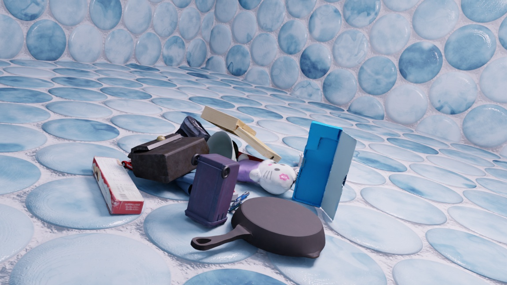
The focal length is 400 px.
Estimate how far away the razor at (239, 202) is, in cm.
110.7
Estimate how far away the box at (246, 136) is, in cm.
136.4
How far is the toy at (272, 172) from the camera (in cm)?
124.3
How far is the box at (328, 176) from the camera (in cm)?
114.5
